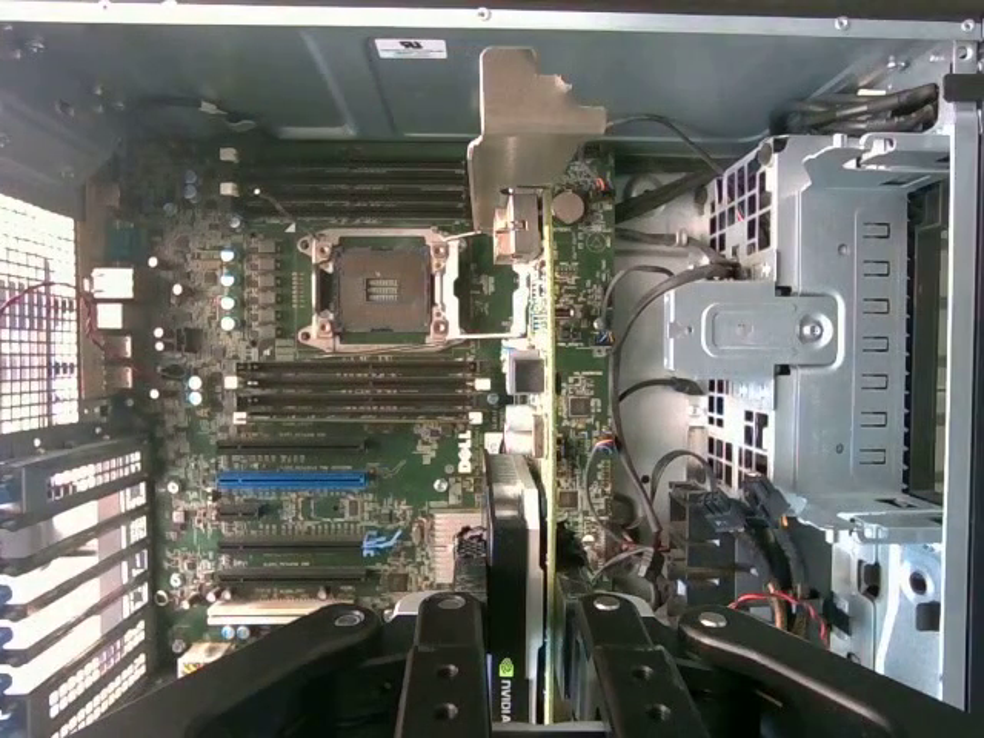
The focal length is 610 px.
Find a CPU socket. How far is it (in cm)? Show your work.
Pixel: (380, 280)
Endpoints: (313, 291), (453, 288)
Size in pixels = √((453 − 313)² + (291 − 288)²) = 140 px
True size ≈ 8.5 cm
Distance from the camera = focal length × true size / size in pixels = 610 × 8.5 / 140 = 37.0 cm
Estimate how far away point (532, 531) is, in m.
0.130
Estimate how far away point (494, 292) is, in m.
0.375
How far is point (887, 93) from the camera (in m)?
0.283
